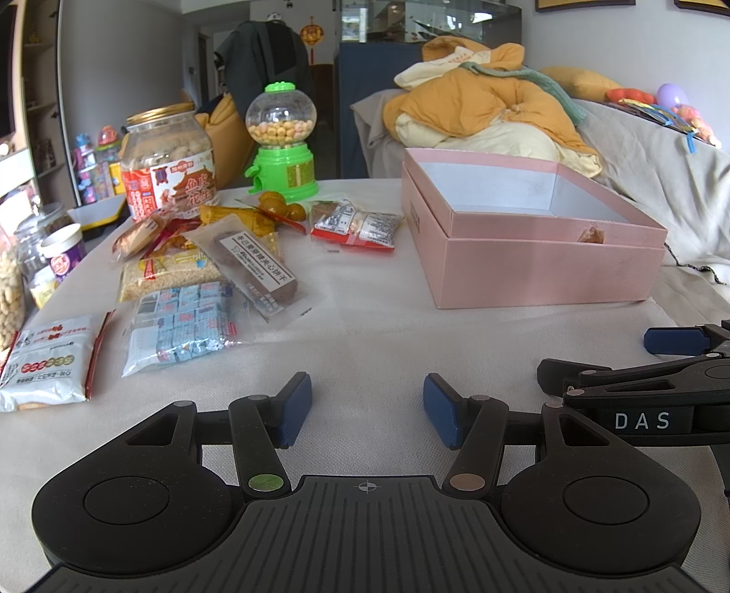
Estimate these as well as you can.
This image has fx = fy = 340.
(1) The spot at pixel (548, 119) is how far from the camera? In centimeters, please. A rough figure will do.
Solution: Looks like 79 cm.
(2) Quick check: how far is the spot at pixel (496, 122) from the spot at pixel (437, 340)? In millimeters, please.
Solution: The distance is about 927 mm.
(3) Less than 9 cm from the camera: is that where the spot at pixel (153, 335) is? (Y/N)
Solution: N
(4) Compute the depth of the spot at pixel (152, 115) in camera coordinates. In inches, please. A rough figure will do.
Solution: Around 11 in.
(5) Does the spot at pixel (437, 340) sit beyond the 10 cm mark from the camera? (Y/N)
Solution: Y
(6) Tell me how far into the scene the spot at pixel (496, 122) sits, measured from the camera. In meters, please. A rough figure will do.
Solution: I'd estimate 0.86 m.
